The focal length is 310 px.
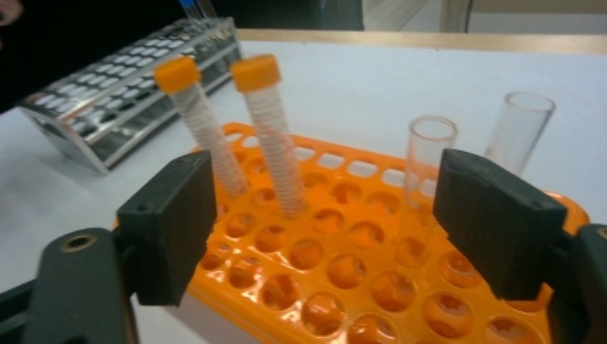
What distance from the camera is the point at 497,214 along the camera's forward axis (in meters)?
0.074

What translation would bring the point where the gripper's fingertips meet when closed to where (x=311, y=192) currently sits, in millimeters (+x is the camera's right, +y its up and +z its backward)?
(-4, -6, -73)

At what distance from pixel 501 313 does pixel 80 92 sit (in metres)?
0.385

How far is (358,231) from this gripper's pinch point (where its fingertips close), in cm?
5.9

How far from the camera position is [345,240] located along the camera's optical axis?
156 millimetres

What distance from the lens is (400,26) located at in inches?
87.48

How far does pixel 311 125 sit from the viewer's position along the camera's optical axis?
1.060 feet

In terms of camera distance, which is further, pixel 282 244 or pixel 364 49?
pixel 364 49

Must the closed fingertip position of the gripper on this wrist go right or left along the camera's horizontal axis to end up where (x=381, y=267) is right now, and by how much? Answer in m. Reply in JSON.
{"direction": "right", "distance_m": 0.027}

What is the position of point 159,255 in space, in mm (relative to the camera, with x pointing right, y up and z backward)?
(-32, -19, -70)

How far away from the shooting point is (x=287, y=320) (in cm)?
13.2

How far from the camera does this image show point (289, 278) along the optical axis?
5.82 inches

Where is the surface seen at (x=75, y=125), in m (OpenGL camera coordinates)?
(-0.223, 0.045, -0.303)

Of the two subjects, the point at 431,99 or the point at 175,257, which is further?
the point at 431,99

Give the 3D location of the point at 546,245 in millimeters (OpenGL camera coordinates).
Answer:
(53, -16, -67)

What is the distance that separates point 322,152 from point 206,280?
10.8 centimetres

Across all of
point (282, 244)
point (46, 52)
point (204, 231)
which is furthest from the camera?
point (46, 52)

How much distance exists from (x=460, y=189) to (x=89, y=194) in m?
0.342

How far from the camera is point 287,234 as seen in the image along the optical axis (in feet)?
0.547

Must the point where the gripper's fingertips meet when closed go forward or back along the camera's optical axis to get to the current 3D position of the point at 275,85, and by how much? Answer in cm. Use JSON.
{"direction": "forward", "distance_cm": 2.7}

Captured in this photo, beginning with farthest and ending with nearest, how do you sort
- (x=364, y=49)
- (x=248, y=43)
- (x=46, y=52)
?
(x=46, y=52)
(x=248, y=43)
(x=364, y=49)

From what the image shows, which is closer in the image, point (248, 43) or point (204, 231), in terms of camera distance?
point (204, 231)

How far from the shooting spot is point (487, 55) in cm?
35.9

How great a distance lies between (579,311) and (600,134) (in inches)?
9.98

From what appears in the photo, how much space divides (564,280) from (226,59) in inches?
17.06

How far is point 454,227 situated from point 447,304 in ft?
0.188

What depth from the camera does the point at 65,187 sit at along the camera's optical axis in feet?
1.070
